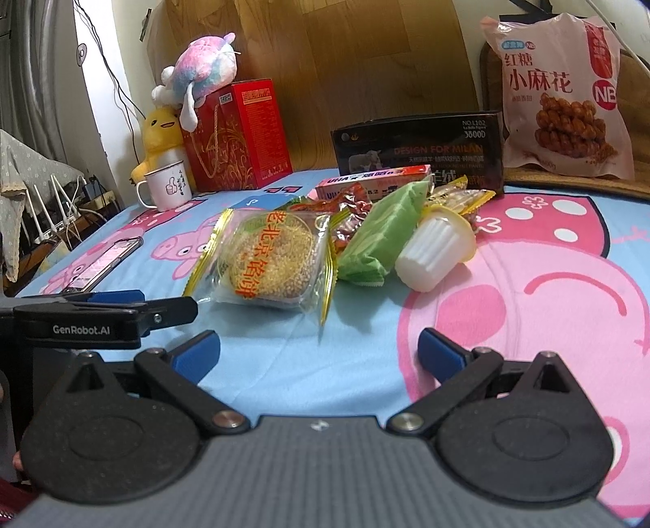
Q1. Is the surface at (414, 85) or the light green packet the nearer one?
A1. The light green packet.

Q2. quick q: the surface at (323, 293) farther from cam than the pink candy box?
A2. No.

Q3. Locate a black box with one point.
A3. (419, 146)

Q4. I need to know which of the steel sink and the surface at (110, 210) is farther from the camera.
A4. I can't tell, because I don't see any steel sink.

